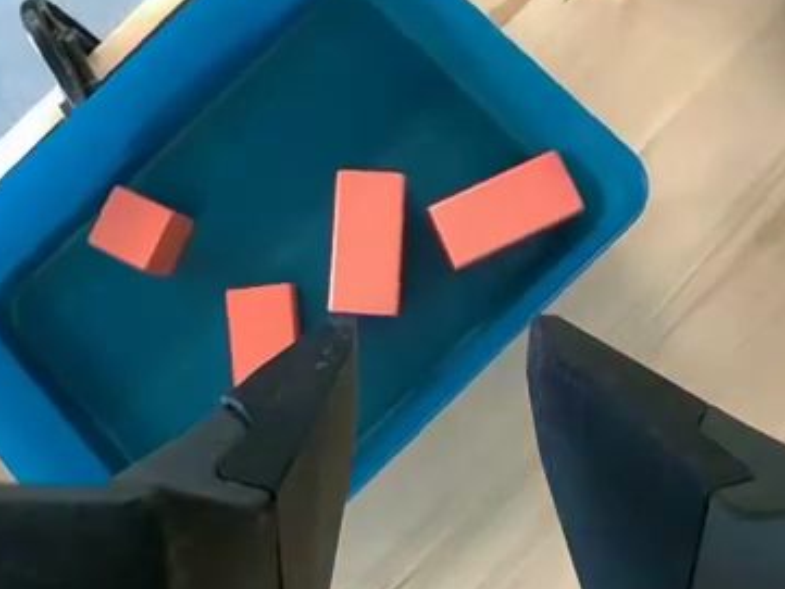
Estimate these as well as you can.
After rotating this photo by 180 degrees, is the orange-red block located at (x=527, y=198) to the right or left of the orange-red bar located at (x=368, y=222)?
left

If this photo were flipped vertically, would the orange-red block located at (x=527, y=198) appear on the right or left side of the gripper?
right

